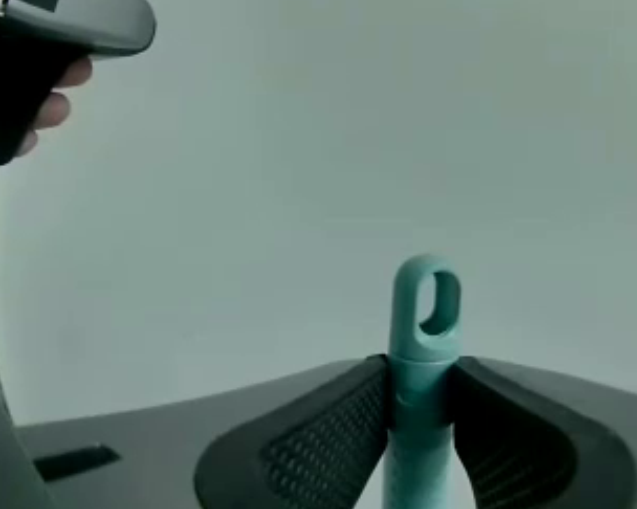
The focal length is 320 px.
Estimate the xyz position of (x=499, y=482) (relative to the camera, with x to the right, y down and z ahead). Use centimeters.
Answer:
(4.4, 6.7, 7.1)

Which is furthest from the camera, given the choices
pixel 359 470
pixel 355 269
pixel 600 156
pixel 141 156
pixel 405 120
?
pixel 141 156

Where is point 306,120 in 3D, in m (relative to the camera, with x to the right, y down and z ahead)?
(-0.013, -0.103, 0.237)

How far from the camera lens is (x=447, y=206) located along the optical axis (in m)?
0.185

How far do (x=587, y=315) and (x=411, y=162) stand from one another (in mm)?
150

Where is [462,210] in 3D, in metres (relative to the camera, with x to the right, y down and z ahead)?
(0.088, -0.026, 0.180)

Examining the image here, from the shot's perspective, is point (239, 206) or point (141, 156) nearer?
point (239, 206)

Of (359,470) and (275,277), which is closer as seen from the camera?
(359,470)

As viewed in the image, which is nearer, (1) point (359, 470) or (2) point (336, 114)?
(1) point (359, 470)

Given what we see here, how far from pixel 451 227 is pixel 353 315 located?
0.298 feet

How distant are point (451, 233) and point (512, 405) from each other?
0.134 meters

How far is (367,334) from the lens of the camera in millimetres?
217

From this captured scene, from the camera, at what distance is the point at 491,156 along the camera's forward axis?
0.547 ft

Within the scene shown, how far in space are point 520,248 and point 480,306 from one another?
45 millimetres

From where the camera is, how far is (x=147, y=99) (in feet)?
1.196

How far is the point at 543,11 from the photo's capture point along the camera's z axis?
0.446 ft

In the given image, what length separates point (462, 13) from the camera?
16.7 centimetres

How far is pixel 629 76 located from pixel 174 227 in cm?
40.6

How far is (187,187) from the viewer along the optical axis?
1.034 feet

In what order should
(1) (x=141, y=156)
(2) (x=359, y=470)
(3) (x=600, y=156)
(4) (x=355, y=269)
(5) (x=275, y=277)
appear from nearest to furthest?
1. (2) (x=359, y=470)
2. (3) (x=600, y=156)
3. (4) (x=355, y=269)
4. (5) (x=275, y=277)
5. (1) (x=141, y=156)

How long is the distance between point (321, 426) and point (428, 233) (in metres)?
0.146

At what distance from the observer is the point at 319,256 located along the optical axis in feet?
0.773

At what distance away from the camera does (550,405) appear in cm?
5.9
